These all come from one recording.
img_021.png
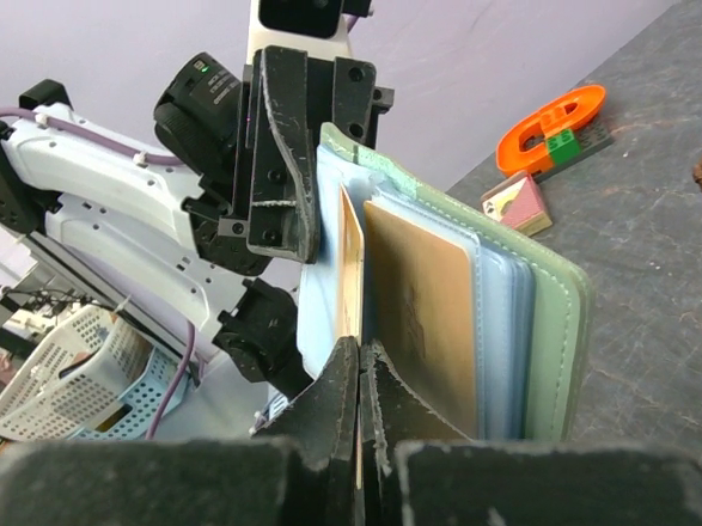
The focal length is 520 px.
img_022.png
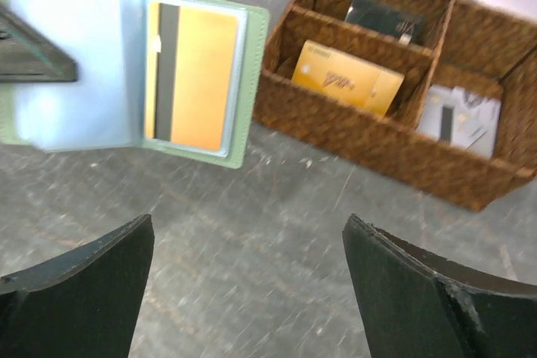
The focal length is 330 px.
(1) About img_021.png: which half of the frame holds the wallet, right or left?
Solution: Right.
